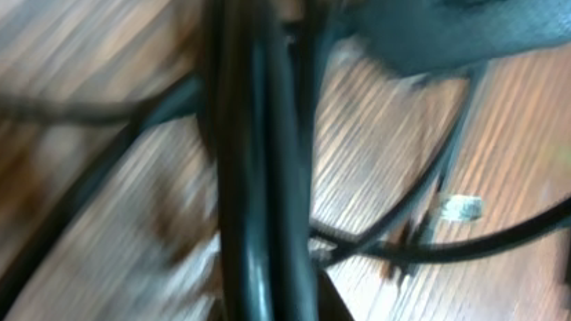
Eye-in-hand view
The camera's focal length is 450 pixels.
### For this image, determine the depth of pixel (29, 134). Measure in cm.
Approximately 10.7cm

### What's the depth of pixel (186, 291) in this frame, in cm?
Approximately 13.9cm

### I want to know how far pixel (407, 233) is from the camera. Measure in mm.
Approximately 193mm

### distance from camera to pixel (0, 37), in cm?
Approximately 10.0cm

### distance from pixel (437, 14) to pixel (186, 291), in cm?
Approximately 10.7cm

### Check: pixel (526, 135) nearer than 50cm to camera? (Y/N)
Y

